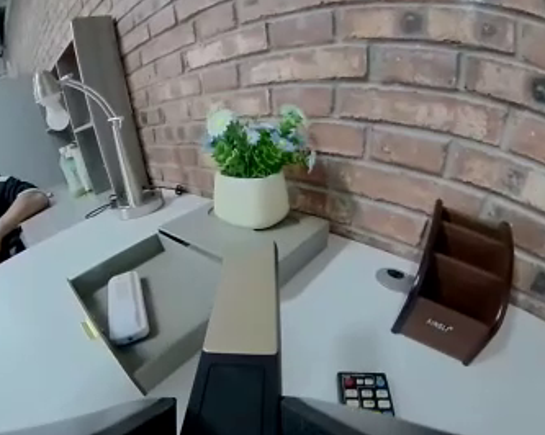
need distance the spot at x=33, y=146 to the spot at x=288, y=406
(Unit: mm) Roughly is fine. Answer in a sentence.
The distance is about 2064 mm.
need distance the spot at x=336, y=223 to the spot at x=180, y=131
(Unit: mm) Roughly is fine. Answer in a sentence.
The distance is about 466 mm.
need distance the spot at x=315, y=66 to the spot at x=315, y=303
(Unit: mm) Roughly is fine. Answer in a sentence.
The distance is about 364 mm.
